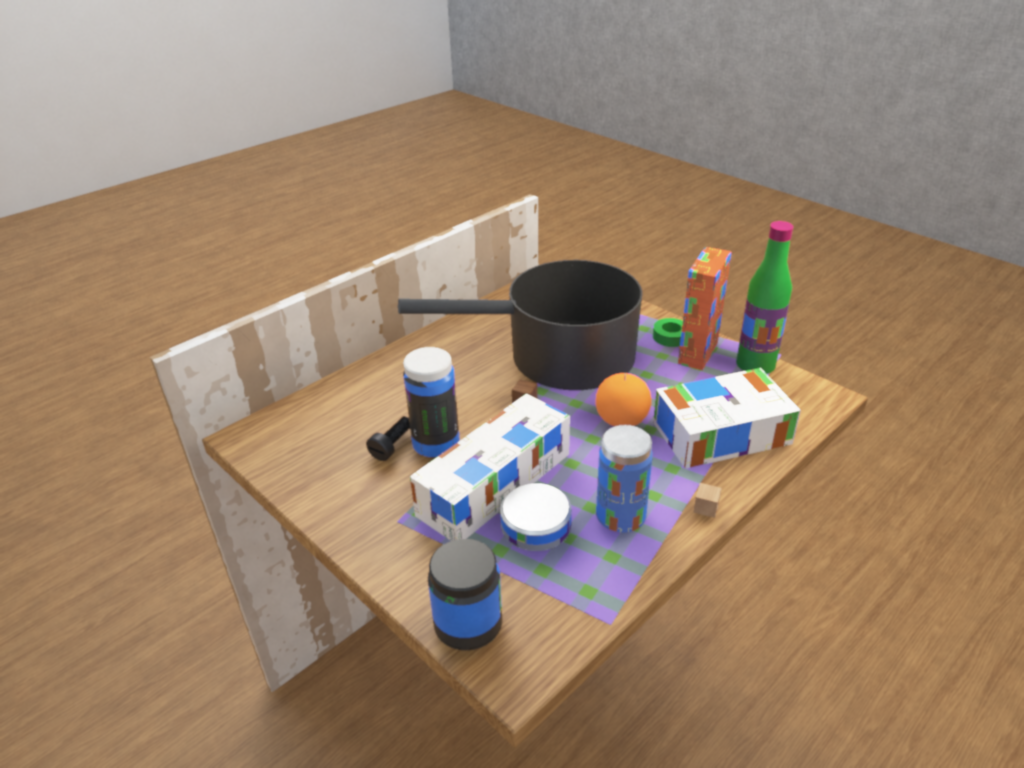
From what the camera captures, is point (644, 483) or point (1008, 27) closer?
point (644, 483)

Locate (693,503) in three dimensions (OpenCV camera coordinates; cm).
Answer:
(22.7, 14.9, 99.6)

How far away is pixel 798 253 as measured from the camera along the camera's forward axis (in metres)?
2.936

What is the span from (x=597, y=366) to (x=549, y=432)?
0.195m

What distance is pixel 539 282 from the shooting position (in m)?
1.283

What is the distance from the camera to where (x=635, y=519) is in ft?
3.089

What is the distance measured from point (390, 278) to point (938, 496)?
56.45 inches

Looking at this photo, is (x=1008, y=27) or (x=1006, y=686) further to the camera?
(x=1008, y=27)

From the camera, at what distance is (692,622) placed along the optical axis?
5.391 feet

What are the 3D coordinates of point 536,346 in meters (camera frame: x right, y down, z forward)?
(0.036, -0.055, 1.166)

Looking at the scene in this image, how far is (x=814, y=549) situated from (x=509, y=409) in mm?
1066

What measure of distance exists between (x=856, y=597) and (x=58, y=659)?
5.406ft

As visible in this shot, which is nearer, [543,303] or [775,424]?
[775,424]

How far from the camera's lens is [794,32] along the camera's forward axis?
3062mm

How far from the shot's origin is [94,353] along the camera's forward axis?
2516mm

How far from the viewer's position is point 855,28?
9.484 feet

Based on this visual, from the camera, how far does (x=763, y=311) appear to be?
1.146 m
